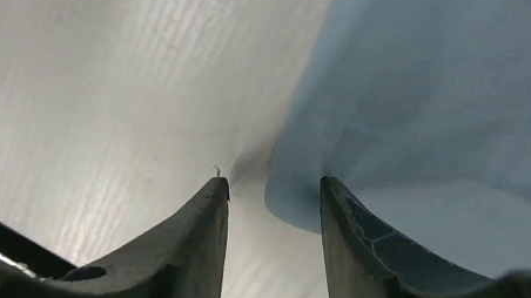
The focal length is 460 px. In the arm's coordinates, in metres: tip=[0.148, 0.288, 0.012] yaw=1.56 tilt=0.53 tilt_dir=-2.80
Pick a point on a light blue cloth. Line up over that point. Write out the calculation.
Light blue cloth: pixel (476, 94)
Where the gripper would land: (276, 179)
Gap right in the picture ≈ 0.058 m
Gap up in the picture ≈ 0.034 m
Picture right, in the arm's axes = (cos(yaw), sin(yaw)) = (cos(1.56), sin(1.56)) = (0.011, 1.000)
Picture up, in the arm's axes = (-sin(yaw), cos(yaw)) = (-1.000, 0.011)
Move = gap right · picture right + gap up · picture up = 0.058 · (0.011, 1.000) + 0.034 · (-1.000, 0.011) = (-0.033, 0.058) m
Target = tip + move = (0.148, 0.288) + (-0.033, 0.058) = (0.115, 0.346) m
Length of the move = √((-0.033)² + 0.058²) = 0.067 m
Lined up to begin with (within 0.02 m)? 0.067 ≥ 0.02, so no
